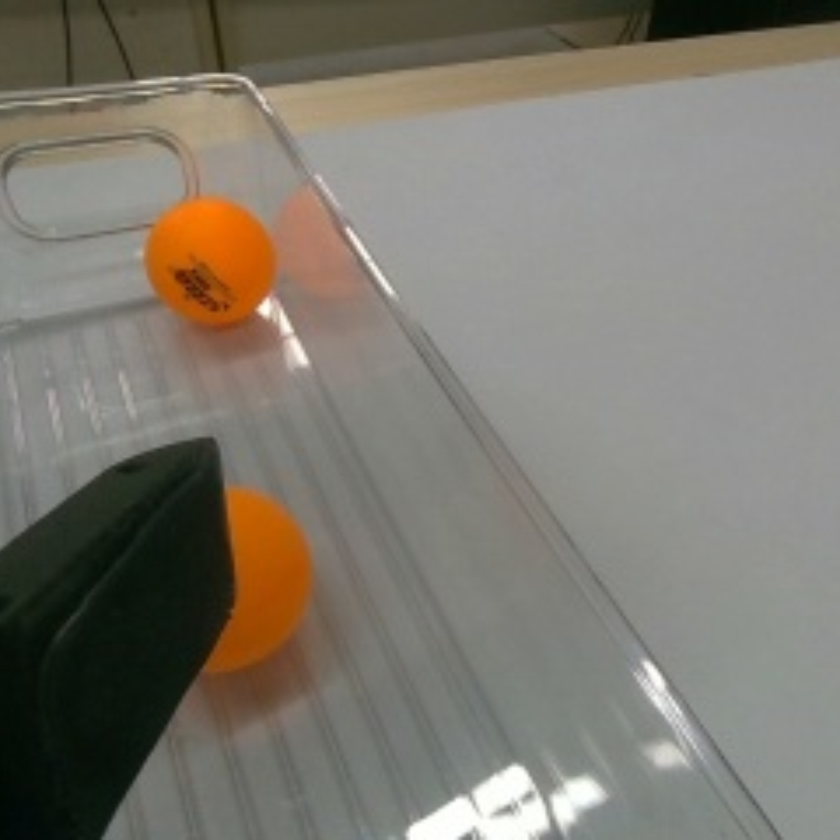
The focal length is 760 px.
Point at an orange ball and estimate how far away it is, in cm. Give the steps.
Pixel: (208, 246)
Edges: (163, 214), (255, 305)
Span in the image = sqrt((255 - 163)^2 + (305 - 214)^2) = 129 px
Physical span ≈ 3.8 cm
Depth = focal length * physical span / span in the image = 760 * 3.8 / 129 = 22.4 cm
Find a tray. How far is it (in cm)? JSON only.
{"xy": [460, 708], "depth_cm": 17.8}
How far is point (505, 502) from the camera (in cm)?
22.1
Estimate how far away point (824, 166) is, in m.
0.395
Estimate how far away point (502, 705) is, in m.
0.180
